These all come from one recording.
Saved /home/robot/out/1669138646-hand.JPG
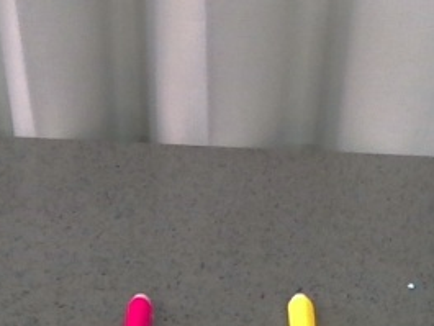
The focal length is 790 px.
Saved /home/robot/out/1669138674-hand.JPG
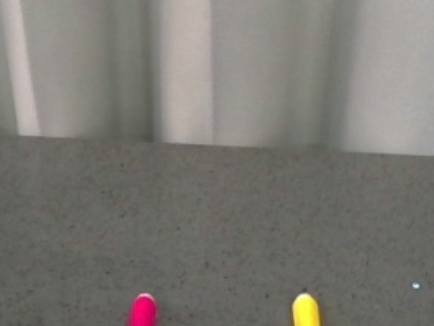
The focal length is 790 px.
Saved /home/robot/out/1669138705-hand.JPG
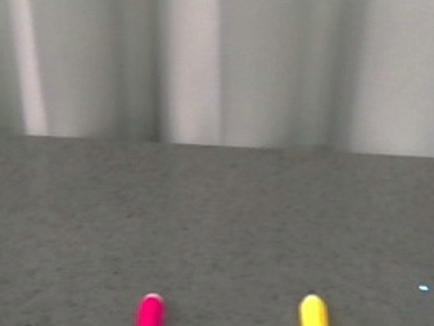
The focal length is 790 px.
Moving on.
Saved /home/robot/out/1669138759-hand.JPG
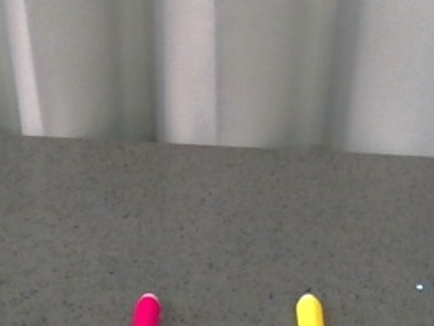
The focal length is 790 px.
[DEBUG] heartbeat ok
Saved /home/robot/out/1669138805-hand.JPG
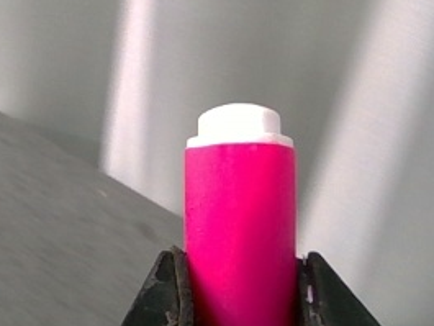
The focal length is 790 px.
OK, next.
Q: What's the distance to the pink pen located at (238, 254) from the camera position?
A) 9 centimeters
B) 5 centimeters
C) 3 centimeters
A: A
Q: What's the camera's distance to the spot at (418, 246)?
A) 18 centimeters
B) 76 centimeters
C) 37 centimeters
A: C
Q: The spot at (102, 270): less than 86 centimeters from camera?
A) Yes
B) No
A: A
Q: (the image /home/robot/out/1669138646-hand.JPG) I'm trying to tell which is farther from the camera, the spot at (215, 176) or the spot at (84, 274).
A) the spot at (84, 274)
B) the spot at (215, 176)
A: B
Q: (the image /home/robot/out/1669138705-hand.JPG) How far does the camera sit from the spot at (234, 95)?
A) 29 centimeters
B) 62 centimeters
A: B
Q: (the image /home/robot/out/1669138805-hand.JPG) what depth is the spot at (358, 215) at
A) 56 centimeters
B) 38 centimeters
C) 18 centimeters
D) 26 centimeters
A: B
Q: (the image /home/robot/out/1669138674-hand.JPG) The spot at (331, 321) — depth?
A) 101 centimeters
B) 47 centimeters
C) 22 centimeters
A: B
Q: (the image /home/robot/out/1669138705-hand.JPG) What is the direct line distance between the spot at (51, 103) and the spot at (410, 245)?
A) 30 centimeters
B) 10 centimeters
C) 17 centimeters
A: A
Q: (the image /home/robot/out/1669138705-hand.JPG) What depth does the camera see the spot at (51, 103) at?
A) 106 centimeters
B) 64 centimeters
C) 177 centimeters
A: B
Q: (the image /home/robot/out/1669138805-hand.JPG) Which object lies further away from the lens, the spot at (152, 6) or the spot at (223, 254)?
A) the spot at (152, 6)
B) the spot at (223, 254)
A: A
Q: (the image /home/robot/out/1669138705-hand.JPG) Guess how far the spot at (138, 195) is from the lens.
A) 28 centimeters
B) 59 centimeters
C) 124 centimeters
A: B
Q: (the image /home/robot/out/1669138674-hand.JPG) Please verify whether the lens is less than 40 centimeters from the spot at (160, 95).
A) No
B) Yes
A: A
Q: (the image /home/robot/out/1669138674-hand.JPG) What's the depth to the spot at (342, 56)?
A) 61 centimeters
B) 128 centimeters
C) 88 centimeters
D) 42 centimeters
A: A
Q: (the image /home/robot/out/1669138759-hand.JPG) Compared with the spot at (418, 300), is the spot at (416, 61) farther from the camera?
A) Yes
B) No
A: A
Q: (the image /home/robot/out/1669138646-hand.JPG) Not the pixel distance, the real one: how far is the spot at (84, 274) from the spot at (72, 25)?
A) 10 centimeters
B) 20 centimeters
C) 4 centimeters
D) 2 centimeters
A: B
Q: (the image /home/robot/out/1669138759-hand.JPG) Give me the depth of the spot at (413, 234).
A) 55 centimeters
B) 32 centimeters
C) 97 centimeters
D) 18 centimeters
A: A
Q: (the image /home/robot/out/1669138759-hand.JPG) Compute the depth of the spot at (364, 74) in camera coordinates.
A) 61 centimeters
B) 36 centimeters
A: A
